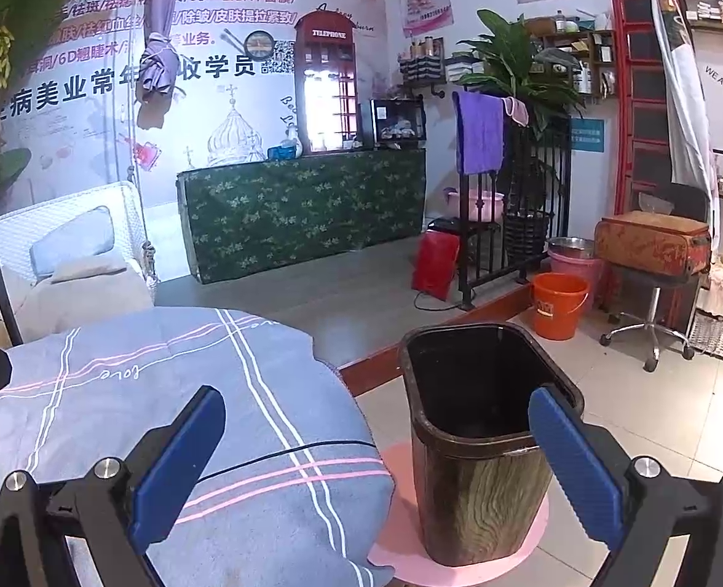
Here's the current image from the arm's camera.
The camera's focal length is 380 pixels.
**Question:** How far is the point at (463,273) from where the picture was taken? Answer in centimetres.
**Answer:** Roughly 164.2 cm.

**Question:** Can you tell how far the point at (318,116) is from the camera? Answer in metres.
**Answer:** The point at (318,116) sits about 2.756 m away.

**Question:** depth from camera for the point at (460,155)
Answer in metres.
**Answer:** Somewhere near 1.428 m.

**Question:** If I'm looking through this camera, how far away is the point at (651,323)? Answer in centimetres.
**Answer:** The depth is 138.6 cm.

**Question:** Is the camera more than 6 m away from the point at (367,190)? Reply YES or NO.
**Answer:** NO

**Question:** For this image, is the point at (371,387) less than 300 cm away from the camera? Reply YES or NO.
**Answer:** YES

